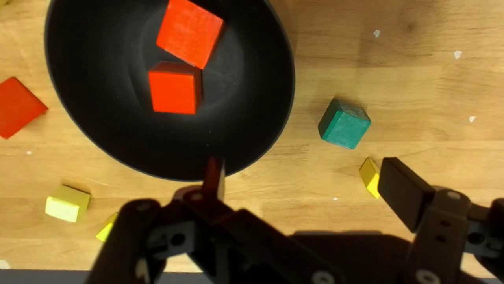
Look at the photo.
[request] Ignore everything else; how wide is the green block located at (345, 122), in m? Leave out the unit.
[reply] 0.039
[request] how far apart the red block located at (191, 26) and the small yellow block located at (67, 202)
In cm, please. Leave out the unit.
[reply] 24.9
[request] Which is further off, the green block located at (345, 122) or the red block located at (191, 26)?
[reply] green block
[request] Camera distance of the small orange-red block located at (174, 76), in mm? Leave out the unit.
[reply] 232
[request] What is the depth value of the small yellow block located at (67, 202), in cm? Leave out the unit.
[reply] 32.2
